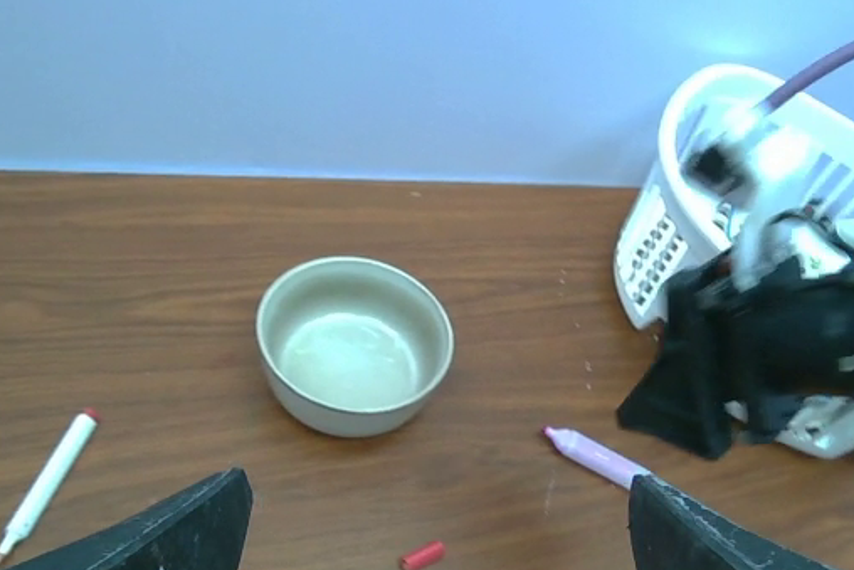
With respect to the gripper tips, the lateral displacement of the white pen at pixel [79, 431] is 25.8 centimetres to the left.
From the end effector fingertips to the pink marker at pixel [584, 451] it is 40.2 centimetres.
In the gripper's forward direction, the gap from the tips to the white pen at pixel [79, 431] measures 19.1 centimetres.
